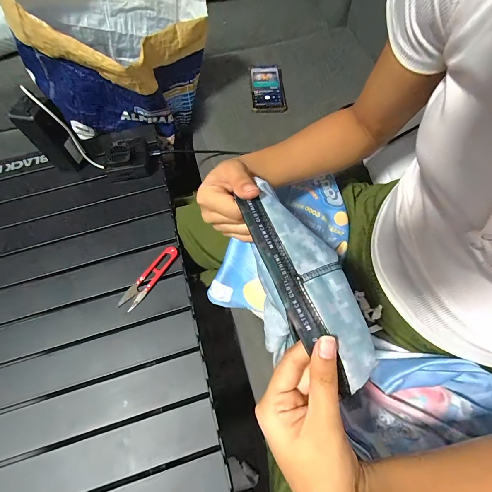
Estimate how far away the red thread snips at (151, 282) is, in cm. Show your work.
Edge pixels: (174, 246), (119, 307)
Actual size across the line of sight ≈ 12.9 cm
Size in pixels = √((174 - 119)² + (307 - 246)²) = 82 px
Focal length ≈ 290 px
Distance from the camera = focal length × actual size / size in pixels = 290 × 12.9 / 82 = 45.6 cm
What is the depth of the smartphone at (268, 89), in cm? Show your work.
Edge pixels: (268, 66), (268, 112)
Actual size across the line of sight ≈ 11.2 cm
Size in pixels = 112 - 66 = 46 px
Distance from the camera = focal length × actual size / size in pixels = 290 × 11.2 / 46 = 70.6 cm
